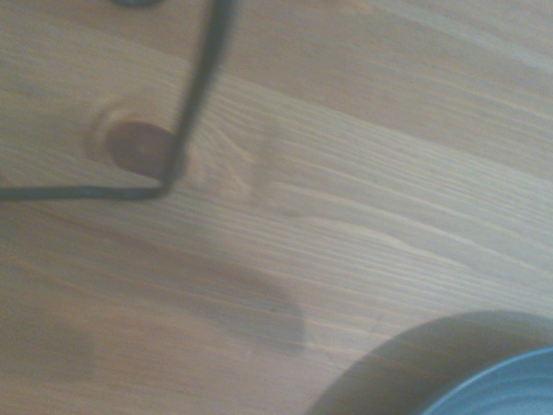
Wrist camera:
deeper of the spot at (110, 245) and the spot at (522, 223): The spot at (522, 223)
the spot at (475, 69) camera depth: 23.5 cm
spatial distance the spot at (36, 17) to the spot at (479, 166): 17.9 cm
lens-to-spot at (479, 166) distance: 23.4 cm
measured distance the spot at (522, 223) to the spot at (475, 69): 6.8 cm
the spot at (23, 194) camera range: 19.2 cm
